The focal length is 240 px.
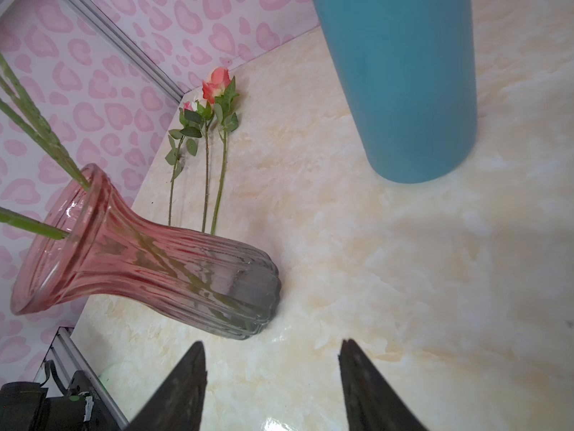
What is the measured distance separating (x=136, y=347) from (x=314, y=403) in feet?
1.098

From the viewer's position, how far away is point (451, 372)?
19.0 cm

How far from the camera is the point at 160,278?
18.6cm

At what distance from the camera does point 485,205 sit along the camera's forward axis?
221 mm

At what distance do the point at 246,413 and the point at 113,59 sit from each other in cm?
87.6

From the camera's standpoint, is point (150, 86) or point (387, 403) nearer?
point (387, 403)

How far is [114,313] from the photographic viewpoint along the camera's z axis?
475mm

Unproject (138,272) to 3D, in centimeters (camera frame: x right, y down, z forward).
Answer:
(-11.0, 3.9, 17.1)

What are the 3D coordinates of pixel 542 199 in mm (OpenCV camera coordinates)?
(200, -12, 204)

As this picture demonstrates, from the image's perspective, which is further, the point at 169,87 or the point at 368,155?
the point at 169,87

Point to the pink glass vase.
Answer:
(137, 257)

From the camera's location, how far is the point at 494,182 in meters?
0.225

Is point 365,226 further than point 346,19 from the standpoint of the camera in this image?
Yes

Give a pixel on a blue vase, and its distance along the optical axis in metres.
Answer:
(403, 85), 0.166 metres

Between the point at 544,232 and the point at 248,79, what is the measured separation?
55.0cm

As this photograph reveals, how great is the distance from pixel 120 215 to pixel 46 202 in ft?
2.090

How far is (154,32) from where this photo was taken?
0.633 meters

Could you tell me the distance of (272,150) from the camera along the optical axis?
40.8 centimetres

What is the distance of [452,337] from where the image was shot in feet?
0.648
